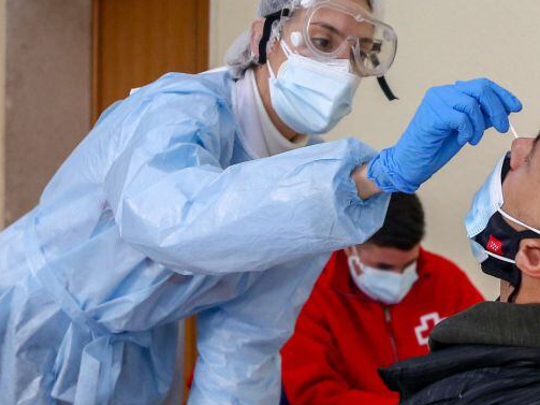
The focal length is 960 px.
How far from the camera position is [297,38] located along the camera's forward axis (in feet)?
5.13

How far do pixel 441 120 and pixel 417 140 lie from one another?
0.12 ft

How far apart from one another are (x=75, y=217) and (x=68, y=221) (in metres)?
0.02

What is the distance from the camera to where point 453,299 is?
8.13ft

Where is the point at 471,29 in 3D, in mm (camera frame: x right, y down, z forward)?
(604, -517, 2844)

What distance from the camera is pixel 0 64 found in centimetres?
426

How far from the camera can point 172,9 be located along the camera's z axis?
4.06 meters

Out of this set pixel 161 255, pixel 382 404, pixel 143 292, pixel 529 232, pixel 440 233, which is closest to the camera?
pixel 529 232

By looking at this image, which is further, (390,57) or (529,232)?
(390,57)

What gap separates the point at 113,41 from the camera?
440 cm

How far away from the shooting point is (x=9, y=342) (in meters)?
1.61

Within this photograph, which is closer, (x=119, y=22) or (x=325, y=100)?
(x=325, y=100)

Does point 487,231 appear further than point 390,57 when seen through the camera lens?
No

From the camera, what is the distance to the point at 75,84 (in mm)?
4470

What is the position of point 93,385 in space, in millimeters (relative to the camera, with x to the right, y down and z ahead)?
(-284, 295, 1557)

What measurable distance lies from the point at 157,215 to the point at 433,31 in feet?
6.28

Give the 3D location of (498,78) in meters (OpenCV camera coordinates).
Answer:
(0.67, -0.36, 2.79)

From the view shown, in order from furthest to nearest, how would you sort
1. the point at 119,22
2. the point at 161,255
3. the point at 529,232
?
the point at 119,22, the point at 161,255, the point at 529,232

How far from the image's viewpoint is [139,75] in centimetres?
424

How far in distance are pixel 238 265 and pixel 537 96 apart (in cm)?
174

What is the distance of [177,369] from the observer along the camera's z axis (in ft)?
5.83

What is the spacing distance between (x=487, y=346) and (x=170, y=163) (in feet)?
1.61

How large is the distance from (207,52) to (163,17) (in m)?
0.33
